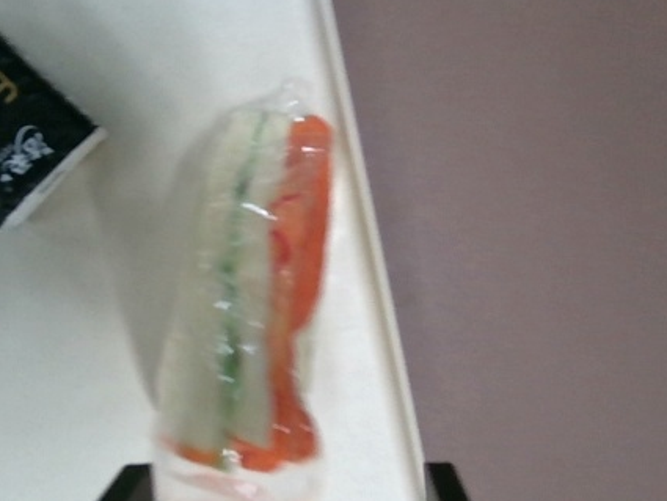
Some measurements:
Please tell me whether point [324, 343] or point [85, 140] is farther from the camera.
Point [324, 343]
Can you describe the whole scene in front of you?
A long item in clear plastic, with pale, green and orange strips like a sandwich or vegetable sticks, lies on a white surface with a thin edge. Part of a black package with light markings pokes in at the left, and a plain brownish-mauve surface fills the right side. Two dark tips, probably your gripper's, show at the bottom.
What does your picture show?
It shows a plastic-wrapped item with pale, green and orange strips on a white surface, beside part of a black package.
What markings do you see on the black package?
It has white, character-like writing and a bit of gold-coloured lettering.
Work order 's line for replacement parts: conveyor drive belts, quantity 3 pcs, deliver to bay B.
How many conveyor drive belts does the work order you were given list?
3 pcs
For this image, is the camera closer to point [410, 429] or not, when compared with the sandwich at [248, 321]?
No
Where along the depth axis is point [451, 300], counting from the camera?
About 11.3 in
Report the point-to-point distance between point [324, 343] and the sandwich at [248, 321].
About 3.2 in
